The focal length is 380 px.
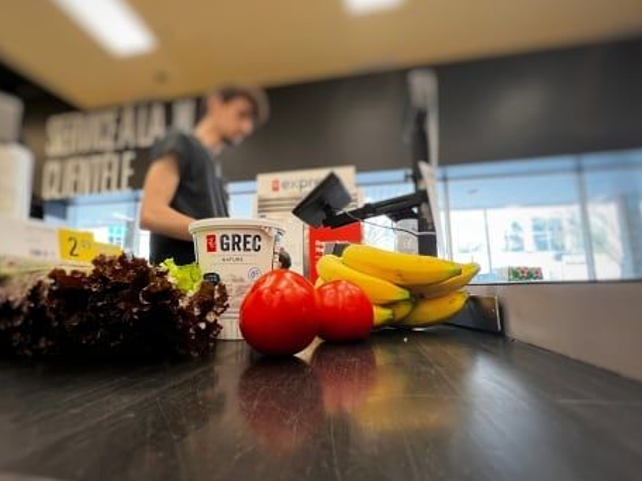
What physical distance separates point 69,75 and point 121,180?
90 centimetres

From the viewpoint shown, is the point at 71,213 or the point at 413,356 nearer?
the point at 413,356

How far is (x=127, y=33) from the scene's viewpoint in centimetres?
215

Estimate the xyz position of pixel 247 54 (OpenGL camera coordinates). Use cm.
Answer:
(-48, 120, -243)

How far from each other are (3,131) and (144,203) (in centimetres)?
61

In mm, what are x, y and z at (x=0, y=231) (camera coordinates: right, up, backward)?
(-648, 18, -708)

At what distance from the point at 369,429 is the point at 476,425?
0.06m

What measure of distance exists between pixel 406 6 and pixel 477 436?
7.82 ft

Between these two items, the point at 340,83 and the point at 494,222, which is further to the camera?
the point at 340,83

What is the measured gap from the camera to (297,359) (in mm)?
476

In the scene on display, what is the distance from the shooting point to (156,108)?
2.59 meters

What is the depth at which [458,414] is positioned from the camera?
10.0 inches

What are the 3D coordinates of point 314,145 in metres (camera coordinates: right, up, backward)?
(-0.05, 0.61, -2.47)

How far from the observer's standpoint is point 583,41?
95.6 inches

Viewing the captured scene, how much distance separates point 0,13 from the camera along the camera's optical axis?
1844 mm

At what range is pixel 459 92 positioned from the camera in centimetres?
246

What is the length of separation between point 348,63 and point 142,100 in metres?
1.47

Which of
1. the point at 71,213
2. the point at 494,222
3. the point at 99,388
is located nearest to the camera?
the point at 99,388

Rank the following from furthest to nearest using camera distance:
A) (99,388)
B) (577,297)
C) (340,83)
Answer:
(340,83)
(577,297)
(99,388)

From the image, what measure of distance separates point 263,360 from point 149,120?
2.56m

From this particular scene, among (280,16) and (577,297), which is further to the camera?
(280,16)

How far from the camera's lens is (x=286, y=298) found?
1.54 feet

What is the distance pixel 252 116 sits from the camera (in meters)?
1.41
